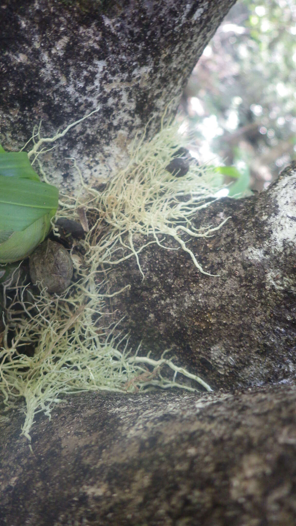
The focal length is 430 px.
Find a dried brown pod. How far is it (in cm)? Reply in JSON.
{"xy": [51, 266], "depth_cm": 19.5}
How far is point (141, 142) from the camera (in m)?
0.231
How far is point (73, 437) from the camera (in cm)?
16.1
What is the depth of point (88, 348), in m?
0.211
